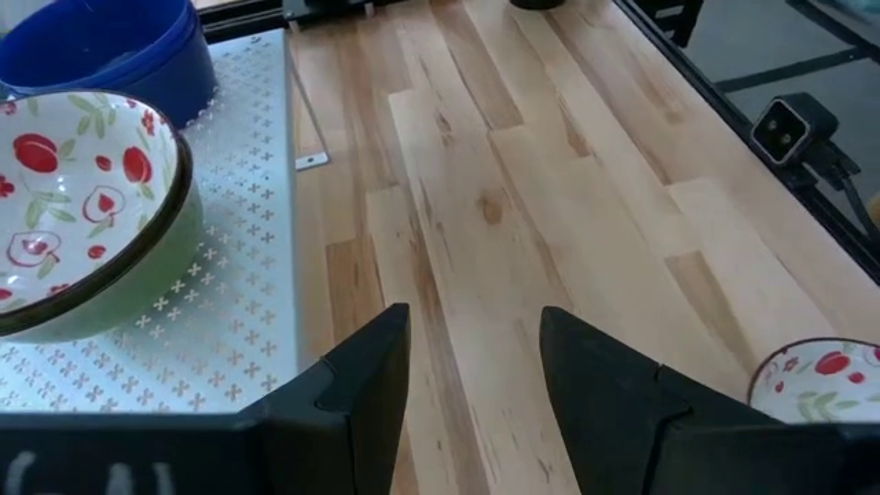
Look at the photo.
the flowered bowl located at (814, 385) forward offset from the jaw tips along the approach axis:
4.7 inches
claw tip to the patterned bowl located at (99, 194) distance:
8.9 inches
offset from gripper axis to the flowered bowl located at (814, 385):
Right: 8.1 inches; down: 4.2 inches
